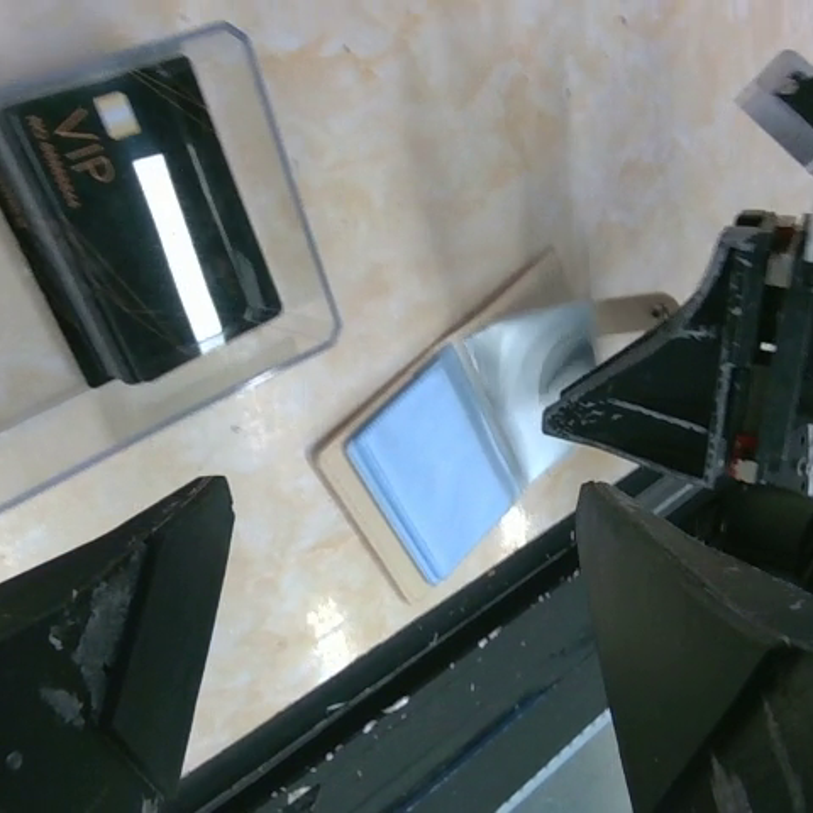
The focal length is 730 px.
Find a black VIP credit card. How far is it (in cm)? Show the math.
Pixel: (139, 244)
Endpoints: (73, 89), (183, 363)
Size in pixels = sqrt((183 - 73)^2 + (363 - 89)^2) = 295 px
Physical size ≈ 8.3 cm
Depth = focal length * physical size / size in pixels = 730 * 8.3 / 295 = 20.5 cm
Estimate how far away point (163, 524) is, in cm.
11.3
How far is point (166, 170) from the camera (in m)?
0.22
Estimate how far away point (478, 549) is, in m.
0.38
